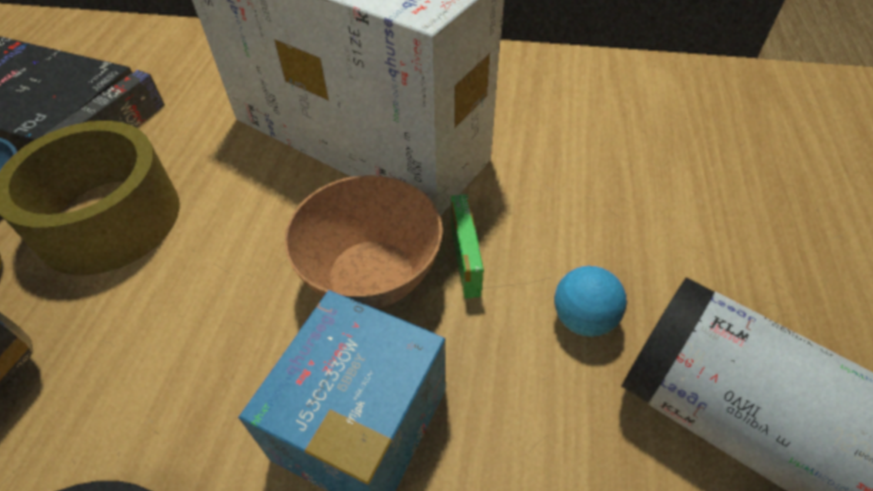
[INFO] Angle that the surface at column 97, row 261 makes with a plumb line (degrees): 0
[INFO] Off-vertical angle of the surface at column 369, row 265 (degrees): 90
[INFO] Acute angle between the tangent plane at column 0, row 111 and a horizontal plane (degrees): 0
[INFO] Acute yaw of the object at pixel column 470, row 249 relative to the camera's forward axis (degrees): 6
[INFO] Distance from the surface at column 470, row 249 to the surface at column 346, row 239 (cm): 8.6
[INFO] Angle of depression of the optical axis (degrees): 52
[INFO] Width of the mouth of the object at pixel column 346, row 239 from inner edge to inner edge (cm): 8.7
